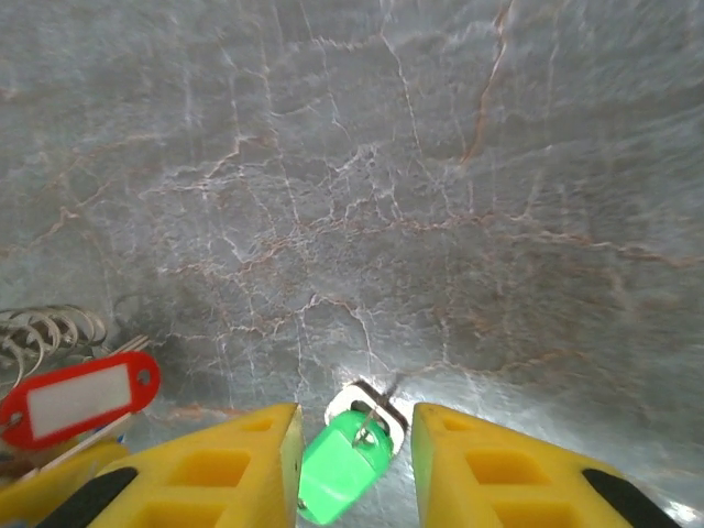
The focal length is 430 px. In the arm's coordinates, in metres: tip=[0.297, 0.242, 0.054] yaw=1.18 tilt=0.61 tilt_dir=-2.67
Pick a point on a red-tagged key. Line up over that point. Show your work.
Red-tagged key: pixel (55, 406)
Going straight down, the gripper lands at: (415, 374)
Gap right in the picture ≈ -0.094 m
Gap up in the picture ≈ -0.010 m
Picture right, in the arm's axes = (cos(yaw), sin(yaw)) = (cos(1.18), sin(1.18)) = (0.381, 0.925)
Picture up, in the arm's axes = (-sin(yaw), cos(yaw)) = (-0.925, 0.381)
Move = gap right · picture right + gap up · picture up = -0.094 · (0.381, 0.925) + (-0.010) · (-0.925, 0.381) = (-0.027, -0.091) m
Target = tip + move = (0.297, 0.242) + (-0.027, -0.091) = (0.270, 0.151) m
Distance to move = √((-0.027)² + (-0.091)²) = 0.095 m
Already lined up (within 0.02 m)? 0.095 ≥ 0.02, so no
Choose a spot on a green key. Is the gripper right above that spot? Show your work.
Green key: pixel (338, 472)
Going straight down, the gripper lands at: (415, 374)
Gap right in the picture ≈ -0.024 m
Gap up in the picture ≈ -0.034 m
Picture right, in the arm's axes = (cos(yaw), sin(yaw)) = (cos(1.18), sin(1.18)) = (0.381, 0.925)
Picture up, in the arm's axes = (-sin(yaw), cos(yaw)) = (-0.925, 0.381)
Move = gap right · picture right + gap up · picture up = -0.024 · (0.381, 0.925) + (-0.034) · (-0.925, 0.381) = (0.022, -0.035) m
Target = tip + move = (0.297, 0.242) + (0.022, -0.035) = (0.319, 0.207) m
Distance to move = √(0.022² + (-0.035)²) = 0.041 m
Lined up (within 0.02 m)? 0.041 ≥ 0.02, so no
